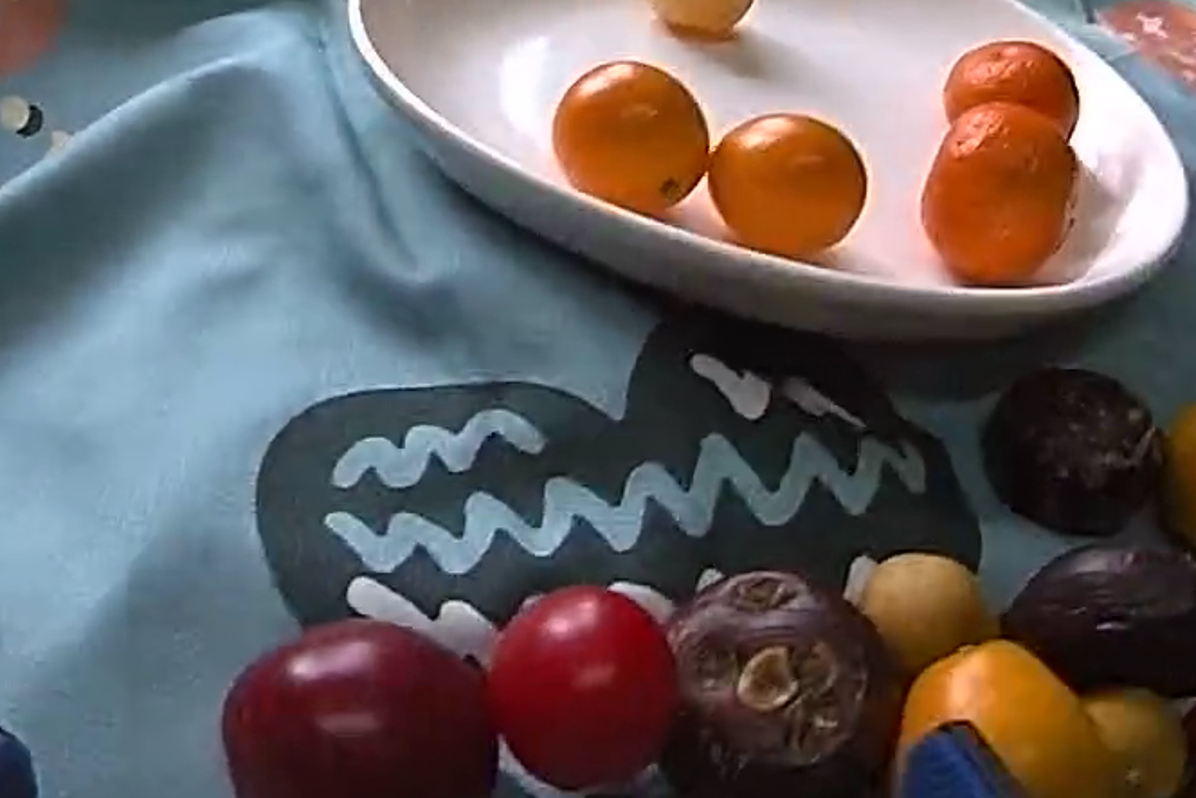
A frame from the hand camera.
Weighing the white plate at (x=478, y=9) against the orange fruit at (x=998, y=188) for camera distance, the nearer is the orange fruit.
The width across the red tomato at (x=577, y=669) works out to 2.7 centimeters.
